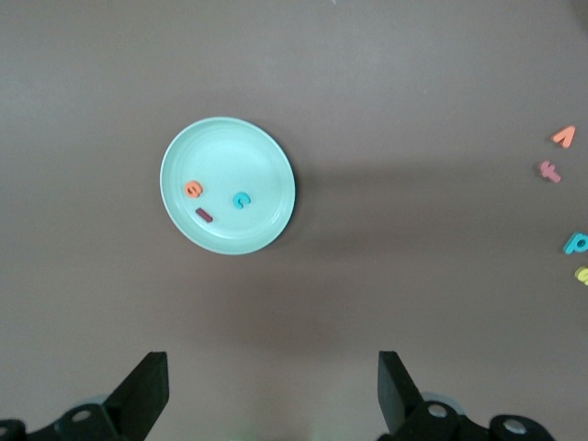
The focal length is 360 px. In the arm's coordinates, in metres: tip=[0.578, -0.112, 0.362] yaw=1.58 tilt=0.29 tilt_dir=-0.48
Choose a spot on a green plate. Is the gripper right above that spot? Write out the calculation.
Green plate: pixel (248, 152)
Where the gripper would land: (325, 181)
Gap right in the picture ~ -0.109 m
Gap up in the picture ~ 0.041 m
Picture right, in the arm's axes = (cos(yaw), sin(yaw)) = (cos(1.58), sin(1.58)) = (-0.009, 1.000)
Picture up, in the arm's axes = (-sin(yaw), cos(yaw)) = (-1.000, -0.009)
Move = gap right * picture right + gap up * picture up = -0.109 * (-0.009, 1.000) + 0.041 * (-1.000, -0.009) = (-0.040, -0.109) m
Goal = tip + move = (0.578, -0.112) + (-0.040, -0.109) = (0.538, -0.221) m
Length of the move = sqrt((-0.040)**2 + (-0.109)**2) = 0.116 m
Lined up (within 0.02 m)? 0.116 >= 0.02, so no
